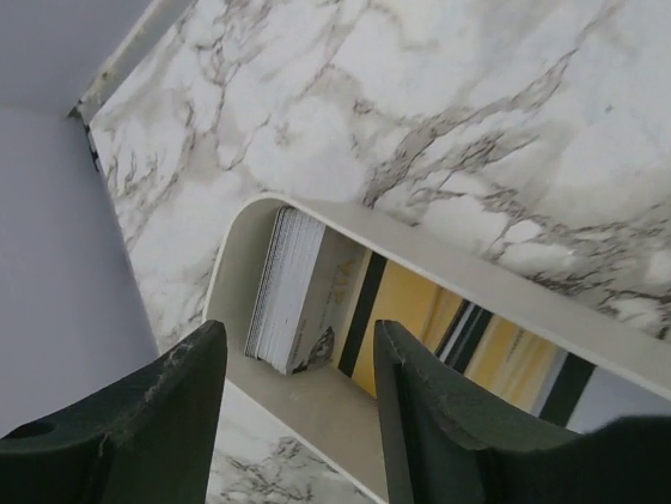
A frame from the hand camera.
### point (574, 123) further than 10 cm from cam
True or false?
True.

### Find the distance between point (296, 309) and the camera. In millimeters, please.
Point (296, 309) sits about 265 mm away.

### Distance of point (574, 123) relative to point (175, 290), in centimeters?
Best guess: 30.1 cm.

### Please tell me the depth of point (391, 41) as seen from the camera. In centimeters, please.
I'd estimate 29.4 cm.

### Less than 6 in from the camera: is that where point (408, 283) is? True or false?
False.

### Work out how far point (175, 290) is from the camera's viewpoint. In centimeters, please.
The depth is 40.4 cm.

